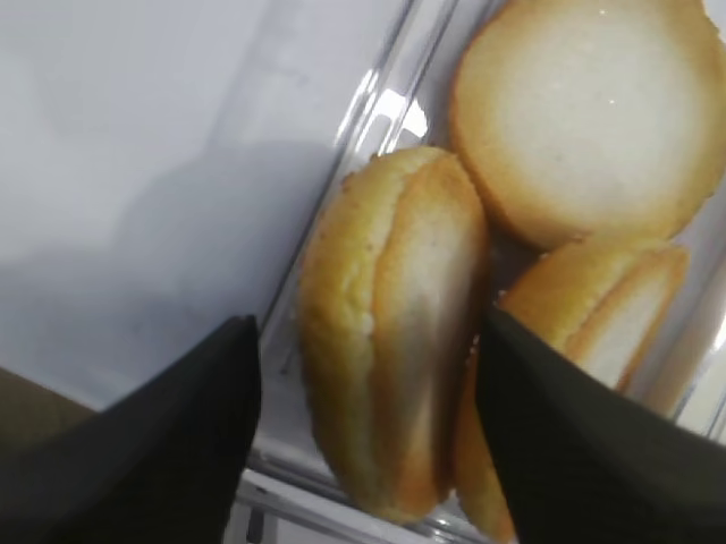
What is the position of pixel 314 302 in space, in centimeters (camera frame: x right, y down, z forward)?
(-1.0, 1.1, 11.0)

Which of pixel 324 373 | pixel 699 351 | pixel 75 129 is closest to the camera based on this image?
pixel 324 373

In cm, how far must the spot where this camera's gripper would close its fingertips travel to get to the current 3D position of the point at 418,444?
2.2

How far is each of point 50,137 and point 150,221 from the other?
0.130 ft

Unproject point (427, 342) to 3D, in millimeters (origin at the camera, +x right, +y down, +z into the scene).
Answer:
(15, 22, 129)

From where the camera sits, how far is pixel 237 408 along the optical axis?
0.103m

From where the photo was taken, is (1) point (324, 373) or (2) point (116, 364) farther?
(2) point (116, 364)

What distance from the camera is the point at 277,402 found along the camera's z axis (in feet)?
0.628

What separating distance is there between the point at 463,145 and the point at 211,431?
0.122 metres

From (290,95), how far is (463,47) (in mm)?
62

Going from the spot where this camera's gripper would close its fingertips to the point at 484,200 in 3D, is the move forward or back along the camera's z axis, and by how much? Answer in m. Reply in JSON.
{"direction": "forward", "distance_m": 0.057}

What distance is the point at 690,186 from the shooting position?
0.187 meters

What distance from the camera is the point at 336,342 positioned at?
0.108 metres

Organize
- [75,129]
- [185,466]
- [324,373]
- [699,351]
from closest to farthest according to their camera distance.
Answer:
[185,466] < [324,373] < [75,129] < [699,351]

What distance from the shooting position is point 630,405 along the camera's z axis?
8.0 cm

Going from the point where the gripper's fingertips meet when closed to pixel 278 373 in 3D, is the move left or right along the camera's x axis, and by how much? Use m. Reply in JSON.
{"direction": "left", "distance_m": 0.030}

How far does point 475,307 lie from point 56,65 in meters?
0.149

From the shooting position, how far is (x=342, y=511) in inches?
7.74

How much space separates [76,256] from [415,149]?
0.116m

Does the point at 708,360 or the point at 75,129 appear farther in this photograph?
the point at 708,360

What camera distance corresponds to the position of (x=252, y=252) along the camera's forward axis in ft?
0.615

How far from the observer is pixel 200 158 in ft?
0.602

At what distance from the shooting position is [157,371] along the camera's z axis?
185 mm

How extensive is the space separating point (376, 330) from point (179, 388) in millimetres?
38

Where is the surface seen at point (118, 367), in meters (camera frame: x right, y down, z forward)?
(-0.080, 0.040, 0.183)

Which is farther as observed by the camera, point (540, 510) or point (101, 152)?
point (101, 152)

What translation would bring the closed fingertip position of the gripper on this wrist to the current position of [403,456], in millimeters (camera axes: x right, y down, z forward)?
(8, 18, 2)
